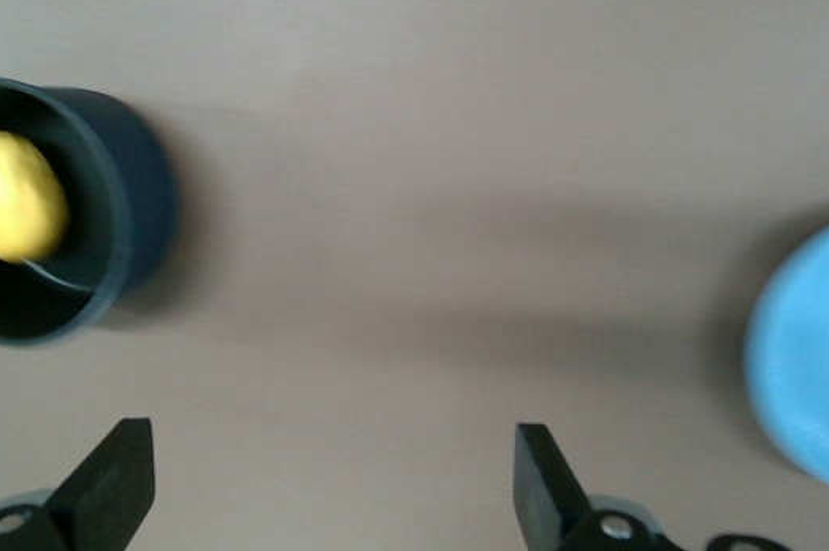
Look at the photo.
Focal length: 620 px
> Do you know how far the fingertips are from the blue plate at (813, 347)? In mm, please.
367
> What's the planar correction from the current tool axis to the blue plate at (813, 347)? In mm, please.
291 to the right / 53 down
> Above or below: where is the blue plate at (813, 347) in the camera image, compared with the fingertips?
above
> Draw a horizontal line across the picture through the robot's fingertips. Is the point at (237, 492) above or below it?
below
